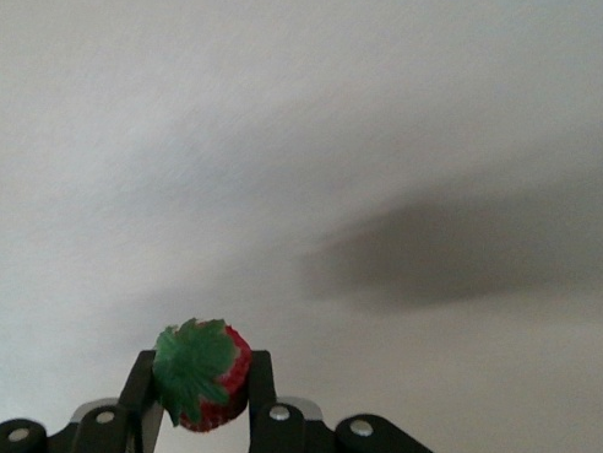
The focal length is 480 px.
Estimate the strawberry seen at x=204, y=357's real width, not how big it looks in the image.
A. 11 millimetres
B. 45 millimetres
C. 28 millimetres
D. 18 millimetres
C

